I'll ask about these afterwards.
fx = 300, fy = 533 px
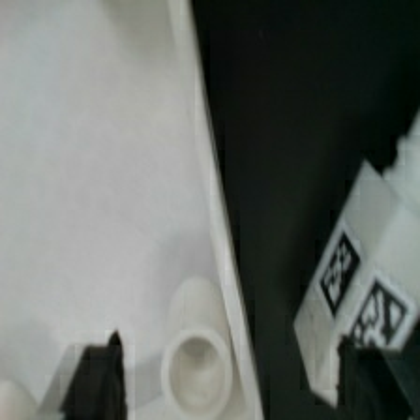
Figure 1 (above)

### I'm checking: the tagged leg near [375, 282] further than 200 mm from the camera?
No.

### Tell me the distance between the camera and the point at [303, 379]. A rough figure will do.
The z-distance from the camera to the point at [303, 379] is 176 mm.

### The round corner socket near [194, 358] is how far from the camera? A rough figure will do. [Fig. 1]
The round corner socket near [194, 358] lies at roughly 155 mm from the camera.

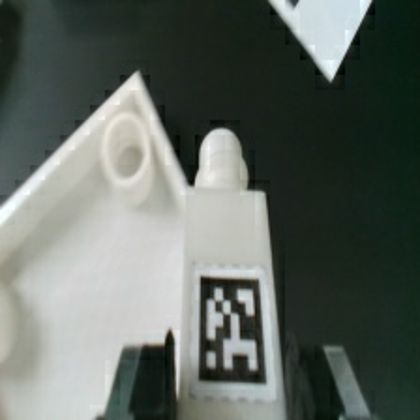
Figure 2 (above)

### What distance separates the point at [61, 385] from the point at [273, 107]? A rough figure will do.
Measured point to point, the point at [61, 385] and the point at [273, 107] are 195 mm apart.

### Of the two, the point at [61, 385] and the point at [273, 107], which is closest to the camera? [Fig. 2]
Depth-wise, of the point at [61, 385] and the point at [273, 107], the nearer is the point at [61, 385].

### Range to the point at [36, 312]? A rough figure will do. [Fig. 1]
The photo places the point at [36, 312] at a depth of 158 mm.

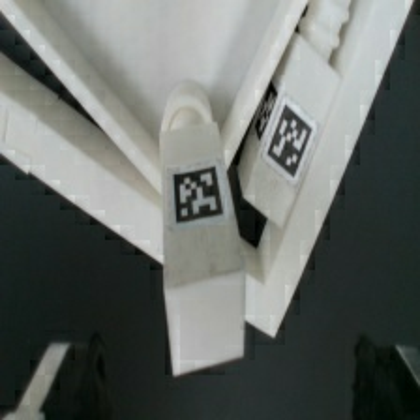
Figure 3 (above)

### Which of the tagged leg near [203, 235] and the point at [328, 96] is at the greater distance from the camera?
Of the tagged leg near [203, 235] and the point at [328, 96], the more remote from the camera is the point at [328, 96].

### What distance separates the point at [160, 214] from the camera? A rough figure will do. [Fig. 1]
The point at [160, 214] has a depth from the camera of 147 mm.

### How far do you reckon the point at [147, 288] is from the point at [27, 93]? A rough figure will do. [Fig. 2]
Going straight from the point at [147, 288] to the point at [27, 93] covers 130 mm.

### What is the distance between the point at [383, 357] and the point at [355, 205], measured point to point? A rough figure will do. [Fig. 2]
The actual distance between the point at [383, 357] and the point at [355, 205] is close to 67 mm.

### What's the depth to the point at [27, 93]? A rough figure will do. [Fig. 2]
From where the picture was taken, the point at [27, 93] is about 231 mm away.

